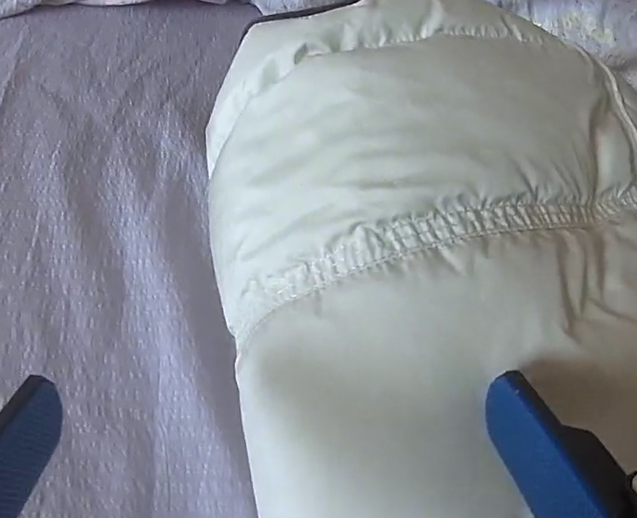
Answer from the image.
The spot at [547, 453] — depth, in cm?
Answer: 7.9 centimetres
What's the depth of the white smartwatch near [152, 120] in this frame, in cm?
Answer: not visible
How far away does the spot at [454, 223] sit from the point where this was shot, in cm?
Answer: 11.9 centimetres
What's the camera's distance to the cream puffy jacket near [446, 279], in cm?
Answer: 11.5 centimetres
